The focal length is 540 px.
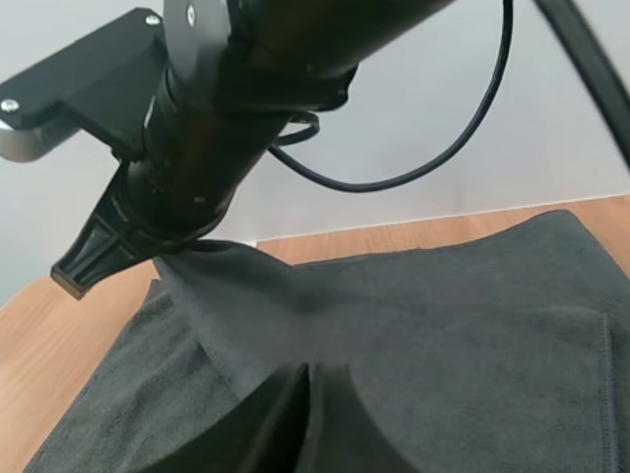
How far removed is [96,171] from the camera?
497 millimetres

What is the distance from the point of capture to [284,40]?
0.184m

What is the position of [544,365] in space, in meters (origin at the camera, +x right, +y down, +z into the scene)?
(0.130, 0.073, 0.290)

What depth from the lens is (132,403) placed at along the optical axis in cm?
34.2

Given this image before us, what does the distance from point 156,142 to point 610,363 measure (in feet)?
0.875

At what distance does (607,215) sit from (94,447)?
413 mm

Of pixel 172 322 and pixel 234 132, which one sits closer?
pixel 234 132

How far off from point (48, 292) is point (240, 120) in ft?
1.193

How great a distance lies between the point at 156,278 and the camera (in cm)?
49.0

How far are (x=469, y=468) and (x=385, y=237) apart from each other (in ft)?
0.827

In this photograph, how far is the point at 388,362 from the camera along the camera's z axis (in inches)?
12.70

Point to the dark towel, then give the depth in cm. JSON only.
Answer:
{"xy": [472, 380], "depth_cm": 29.4}

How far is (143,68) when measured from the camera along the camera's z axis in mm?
291

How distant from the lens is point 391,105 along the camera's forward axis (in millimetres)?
438

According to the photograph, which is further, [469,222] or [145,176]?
[469,222]

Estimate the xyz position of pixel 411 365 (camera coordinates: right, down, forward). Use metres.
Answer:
(0.059, 0.078, 0.317)

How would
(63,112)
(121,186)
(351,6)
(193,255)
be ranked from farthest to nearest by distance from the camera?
(193,255) > (121,186) > (63,112) > (351,6)

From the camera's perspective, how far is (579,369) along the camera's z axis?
0.926ft
